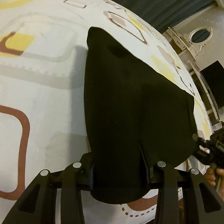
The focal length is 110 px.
(1) Is pixel <109, 76> nearer the camera than pixel <128, 145>, or is it the reverse?
Solution: pixel <128, 145>
(2) does the bed located at <44, 94> exceed 6 centimetres in distance from the camera
Solution: yes
(3) Report the point-to-point distance between the bed located at <44, 94> and pixel <86, 175>. Round it. Say it as you would aloud.
Solution: eleven centimetres
(4) Guess how far pixel <116, 139> is from the lens. Round it. Say it as you would aloud.
Solution: nine centimetres
